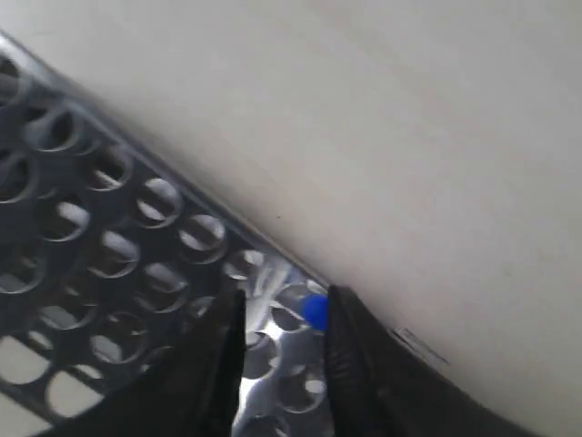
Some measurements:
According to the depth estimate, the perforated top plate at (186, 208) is 19.1 cm from the camera.
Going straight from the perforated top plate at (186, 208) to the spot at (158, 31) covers 13.8 cm.
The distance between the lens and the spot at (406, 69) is 30.0 cm.
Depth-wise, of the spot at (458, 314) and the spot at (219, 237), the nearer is the spot at (219, 237).
